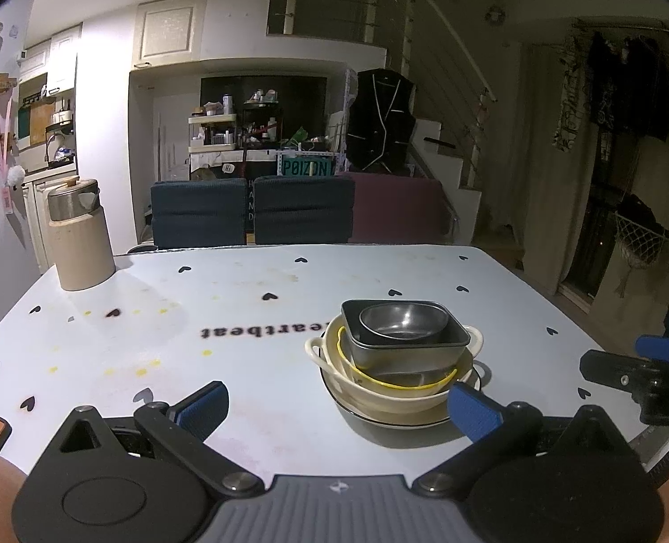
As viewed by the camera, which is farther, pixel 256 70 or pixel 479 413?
pixel 256 70

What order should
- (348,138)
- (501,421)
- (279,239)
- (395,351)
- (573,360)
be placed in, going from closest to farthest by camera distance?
(501,421), (395,351), (573,360), (279,239), (348,138)

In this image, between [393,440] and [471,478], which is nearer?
[471,478]

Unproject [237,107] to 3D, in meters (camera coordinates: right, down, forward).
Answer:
(-0.663, -1.146, 2.031)

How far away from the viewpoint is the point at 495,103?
2179mm

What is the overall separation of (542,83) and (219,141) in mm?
2728

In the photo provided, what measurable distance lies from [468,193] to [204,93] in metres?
2.15

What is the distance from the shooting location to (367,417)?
30.7 centimetres

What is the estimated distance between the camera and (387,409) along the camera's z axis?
302mm

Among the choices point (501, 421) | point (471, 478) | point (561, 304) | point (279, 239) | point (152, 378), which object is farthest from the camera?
point (561, 304)

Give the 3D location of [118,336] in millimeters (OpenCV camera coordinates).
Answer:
(-340, 92, 437)

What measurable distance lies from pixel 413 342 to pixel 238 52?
6.745ft

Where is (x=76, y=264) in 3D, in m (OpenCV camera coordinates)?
(-0.522, -0.032, 0.528)

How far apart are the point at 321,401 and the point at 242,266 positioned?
1.308ft

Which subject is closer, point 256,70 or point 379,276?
point 379,276

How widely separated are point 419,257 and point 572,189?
2.27 metres

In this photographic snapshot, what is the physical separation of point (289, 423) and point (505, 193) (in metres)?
3.03

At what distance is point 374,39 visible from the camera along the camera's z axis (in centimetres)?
180.4

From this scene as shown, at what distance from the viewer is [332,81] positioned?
85.91 inches

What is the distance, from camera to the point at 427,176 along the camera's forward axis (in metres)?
2.28

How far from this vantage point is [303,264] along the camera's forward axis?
0.71 m

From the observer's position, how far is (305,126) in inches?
91.27

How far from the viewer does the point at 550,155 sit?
7.610ft
